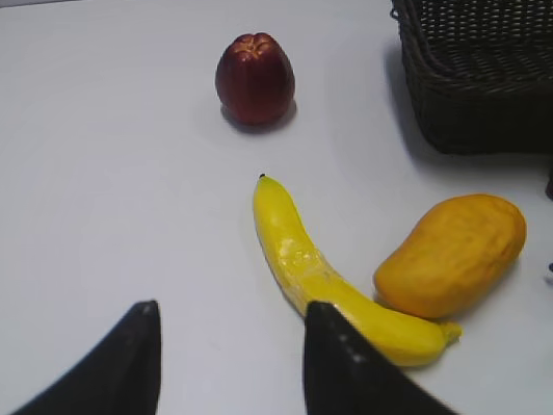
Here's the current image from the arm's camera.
[request] Holding the gripper still, which way must the banana @ (337, 293) be shifted, right or left as the camera sees it, to end up at the gripper?
[reply] Left.
[request] Which side edge of the image, right or left, would the basket @ (491, 108) reach if pushed sideways along the longest route out?
[reply] Left.
[request] If the arm reached for the image centre instead of the basket @ (491, 108), which way would it need to shift to reach the basket @ (491, 108), right or left?
[reply] Right.
